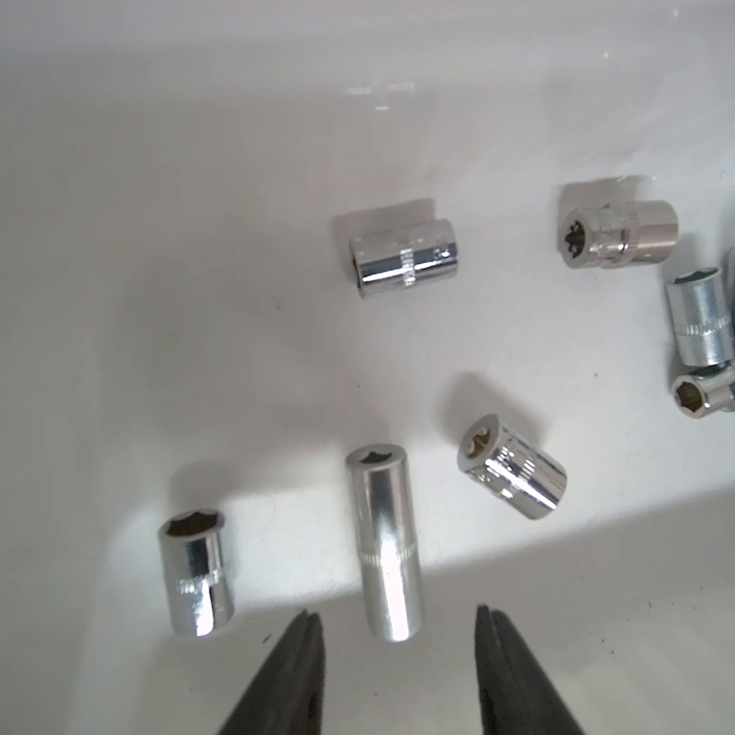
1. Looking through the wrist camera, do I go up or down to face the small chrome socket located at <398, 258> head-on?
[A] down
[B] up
B
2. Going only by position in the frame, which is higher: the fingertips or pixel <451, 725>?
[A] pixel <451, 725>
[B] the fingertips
B
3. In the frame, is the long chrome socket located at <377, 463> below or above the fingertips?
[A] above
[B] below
A
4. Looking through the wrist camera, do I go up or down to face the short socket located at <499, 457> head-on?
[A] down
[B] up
B
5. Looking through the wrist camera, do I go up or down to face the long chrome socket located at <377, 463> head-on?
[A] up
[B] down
A
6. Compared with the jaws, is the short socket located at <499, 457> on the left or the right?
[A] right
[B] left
A
